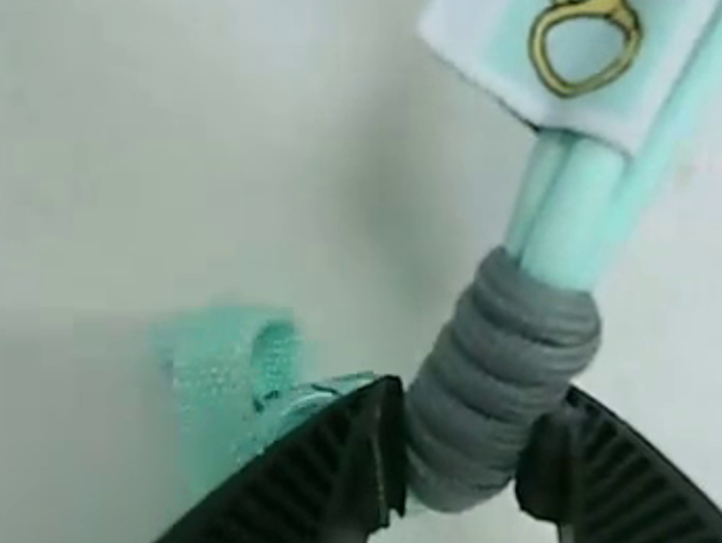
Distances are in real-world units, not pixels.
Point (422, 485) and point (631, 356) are 4.5 centimetres apart.
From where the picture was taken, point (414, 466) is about 13.1 centimetres away.
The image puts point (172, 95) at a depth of 17.1 centimetres.
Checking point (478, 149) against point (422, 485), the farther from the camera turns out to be point (478, 149).
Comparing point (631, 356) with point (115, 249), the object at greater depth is point (115, 249).
